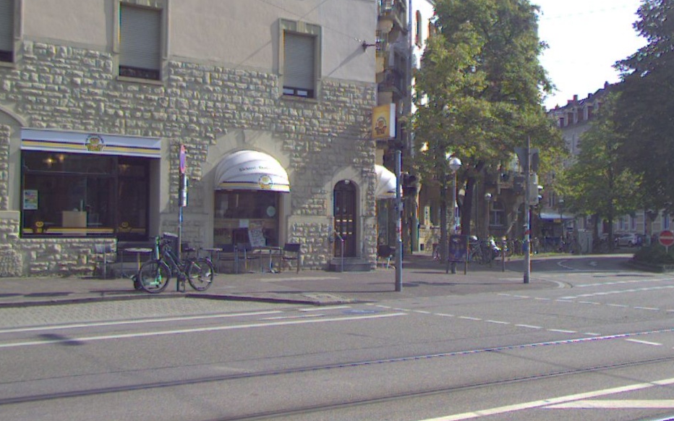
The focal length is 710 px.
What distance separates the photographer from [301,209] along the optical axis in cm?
2195

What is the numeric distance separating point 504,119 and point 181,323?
27.0 meters

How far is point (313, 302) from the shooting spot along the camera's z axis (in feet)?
48.1

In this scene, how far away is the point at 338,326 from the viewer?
409 inches

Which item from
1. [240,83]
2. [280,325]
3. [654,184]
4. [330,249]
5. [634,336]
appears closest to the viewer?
[634,336]

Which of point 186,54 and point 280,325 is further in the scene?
point 186,54

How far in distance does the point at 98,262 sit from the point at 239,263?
407 cm

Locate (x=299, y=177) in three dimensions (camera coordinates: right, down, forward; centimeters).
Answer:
(-118, -98, 2189)

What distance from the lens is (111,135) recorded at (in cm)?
1872

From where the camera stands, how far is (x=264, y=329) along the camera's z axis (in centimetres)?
1020

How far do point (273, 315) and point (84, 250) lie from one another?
26.7 ft

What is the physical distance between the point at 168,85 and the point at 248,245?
4.93 m

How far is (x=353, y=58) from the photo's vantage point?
23.1 meters

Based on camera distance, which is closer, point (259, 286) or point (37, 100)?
point (259, 286)

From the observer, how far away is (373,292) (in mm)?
16526

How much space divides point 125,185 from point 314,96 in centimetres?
735

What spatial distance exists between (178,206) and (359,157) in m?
6.36

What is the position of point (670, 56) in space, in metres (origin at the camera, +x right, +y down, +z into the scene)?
(14.77, -6.57, 31.96)

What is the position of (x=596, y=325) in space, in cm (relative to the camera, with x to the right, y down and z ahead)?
(377, 161, 1045)

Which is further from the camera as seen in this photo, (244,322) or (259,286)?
(259,286)

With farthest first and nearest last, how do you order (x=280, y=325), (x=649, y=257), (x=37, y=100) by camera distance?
(x=649, y=257), (x=37, y=100), (x=280, y=325)

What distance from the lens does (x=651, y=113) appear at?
32429 millimetres

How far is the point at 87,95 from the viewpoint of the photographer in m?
18.4
